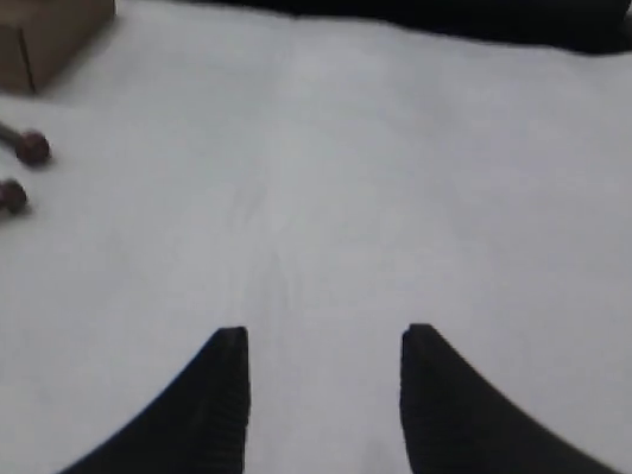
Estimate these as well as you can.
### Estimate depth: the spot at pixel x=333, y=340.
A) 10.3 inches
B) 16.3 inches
A

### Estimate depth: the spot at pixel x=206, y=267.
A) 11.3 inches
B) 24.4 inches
A

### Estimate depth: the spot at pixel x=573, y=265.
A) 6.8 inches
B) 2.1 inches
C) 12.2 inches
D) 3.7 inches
C

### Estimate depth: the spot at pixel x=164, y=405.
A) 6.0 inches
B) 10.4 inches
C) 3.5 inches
C

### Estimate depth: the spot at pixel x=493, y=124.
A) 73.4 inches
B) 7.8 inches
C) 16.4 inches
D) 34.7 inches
C

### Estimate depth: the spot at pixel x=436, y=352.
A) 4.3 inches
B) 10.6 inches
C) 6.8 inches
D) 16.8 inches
A

